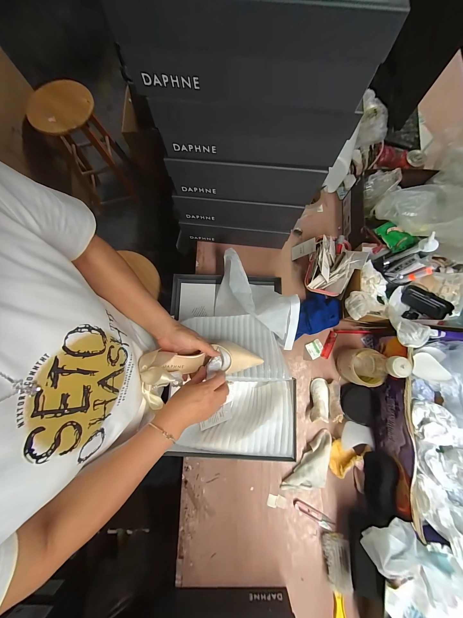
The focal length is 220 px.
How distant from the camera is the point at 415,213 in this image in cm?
54.0

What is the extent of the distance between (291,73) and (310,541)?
0.883 m

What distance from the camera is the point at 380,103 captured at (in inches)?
26.08

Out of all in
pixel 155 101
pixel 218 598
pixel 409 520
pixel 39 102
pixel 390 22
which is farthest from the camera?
pixel 39 102

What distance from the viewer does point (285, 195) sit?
1.513 feet

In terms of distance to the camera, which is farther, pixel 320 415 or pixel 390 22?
pixel 320 415

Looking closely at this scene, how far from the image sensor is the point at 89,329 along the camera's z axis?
0.838 ft

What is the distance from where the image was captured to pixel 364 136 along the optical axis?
27.73 inches

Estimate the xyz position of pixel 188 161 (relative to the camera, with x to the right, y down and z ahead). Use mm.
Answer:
(-79, -268, 407)

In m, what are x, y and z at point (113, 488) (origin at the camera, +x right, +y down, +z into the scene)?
(-0.172, 0.260, 0.325)

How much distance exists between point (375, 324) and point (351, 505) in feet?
1.457

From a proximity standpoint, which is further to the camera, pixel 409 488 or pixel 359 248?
pixel 359 248

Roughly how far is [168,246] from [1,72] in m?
0.892

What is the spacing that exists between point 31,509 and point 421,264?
29.50 inches

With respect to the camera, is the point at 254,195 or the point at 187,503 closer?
the point at 254,195

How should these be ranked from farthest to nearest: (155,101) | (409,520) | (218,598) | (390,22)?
(218,598), (409,520), (155,101), (390,22)

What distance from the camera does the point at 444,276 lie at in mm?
591

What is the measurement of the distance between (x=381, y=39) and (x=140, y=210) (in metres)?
1.385

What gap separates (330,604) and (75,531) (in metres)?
0.620

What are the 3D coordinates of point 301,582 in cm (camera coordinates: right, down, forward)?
(16.4, 63.3, 51.9)

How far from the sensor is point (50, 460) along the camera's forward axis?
0.213m

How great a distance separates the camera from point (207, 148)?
38.2 centimetres

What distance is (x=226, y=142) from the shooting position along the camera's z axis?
37.1 cm
